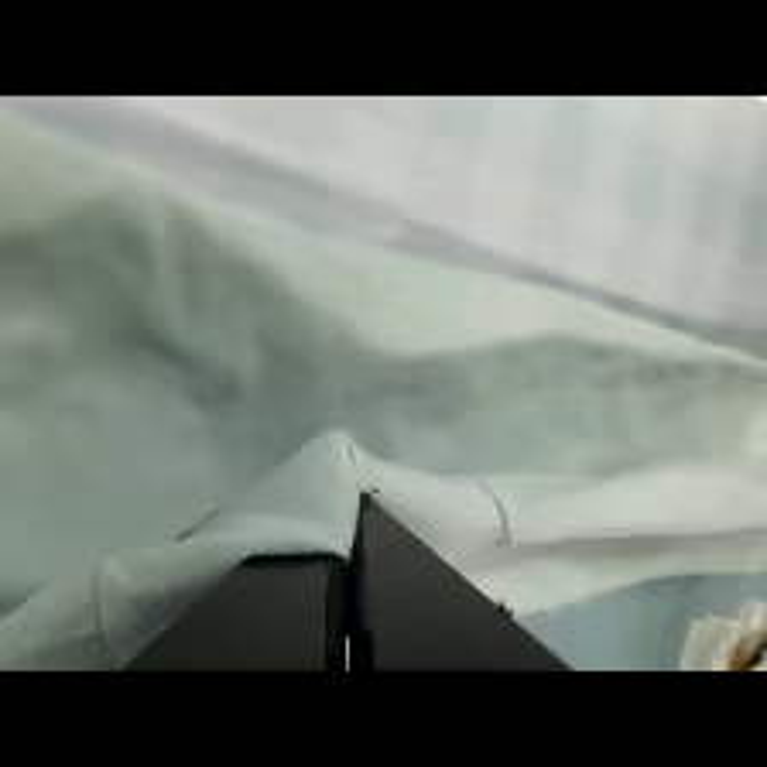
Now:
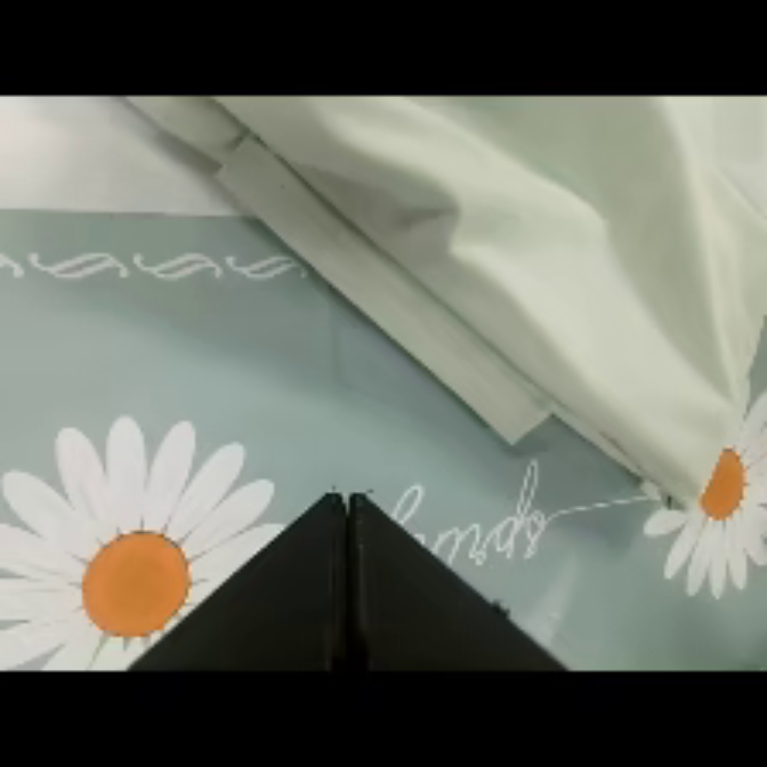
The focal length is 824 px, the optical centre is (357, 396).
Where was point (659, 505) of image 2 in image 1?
out of view
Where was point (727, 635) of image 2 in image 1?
out of view
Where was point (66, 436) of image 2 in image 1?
out of view
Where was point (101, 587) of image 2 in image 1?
out of view
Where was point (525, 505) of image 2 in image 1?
out of view
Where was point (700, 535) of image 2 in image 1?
out of view
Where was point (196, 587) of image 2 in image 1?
out of view
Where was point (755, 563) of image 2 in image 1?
out of view
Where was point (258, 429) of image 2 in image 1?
out of view
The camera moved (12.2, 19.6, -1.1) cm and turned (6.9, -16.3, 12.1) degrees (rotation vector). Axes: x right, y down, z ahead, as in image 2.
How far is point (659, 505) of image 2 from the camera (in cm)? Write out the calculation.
Match in image 1: out of view, so can't triangulate
Depth ~ 41.7 cm
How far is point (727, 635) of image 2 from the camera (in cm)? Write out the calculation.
Match in image 1: out of view, so can't triangulate
Depth ~ 44.6 cm
